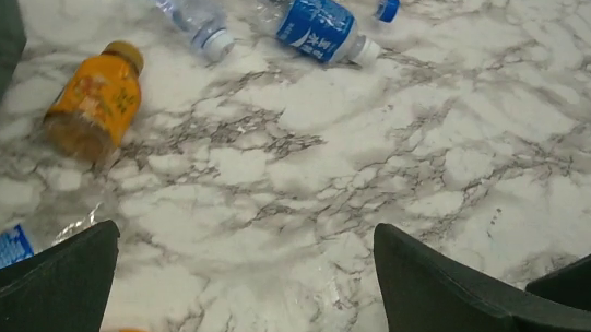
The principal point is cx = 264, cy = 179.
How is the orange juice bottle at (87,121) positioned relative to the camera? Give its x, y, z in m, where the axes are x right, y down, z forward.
(-0.143, -0.046, 0.345)
